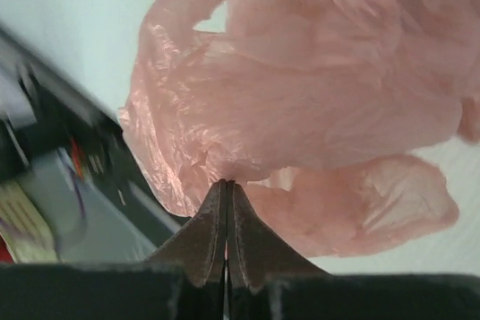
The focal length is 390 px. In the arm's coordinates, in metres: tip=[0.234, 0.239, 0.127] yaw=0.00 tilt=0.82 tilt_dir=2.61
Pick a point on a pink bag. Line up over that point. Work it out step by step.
Pink bag: at (363, 64)
Where the gripper would land: (365, 101)
Error right in the picture ≈ 0.030 m
Error up in the picture ≈ 0.047 m
Picture right, in the arm's axes = (cos(yaw), sin(yaw)) = (cos(0.00), sin(0.00)) = (1.000, 0.000)
Picture up, in the arm's axes = (-sin(yaw), cos(yaw)) = (0.000, 1.000)
Move = error right × picture right + error up × picture up = 0.030 × (1.000, 0.000) + 0.047 × (0.000, 1.000) = (0.030, 0.047) m
Goal = tip + move = (0.234, 0.239) + (0.030, 0.047) = (0.264, 0.286) m
Length of the move = √(0.030² + 0.047²) = 0.056 m
Lined up before the move (within 0.02 m)? 0.056 ≥ 0.02, so no
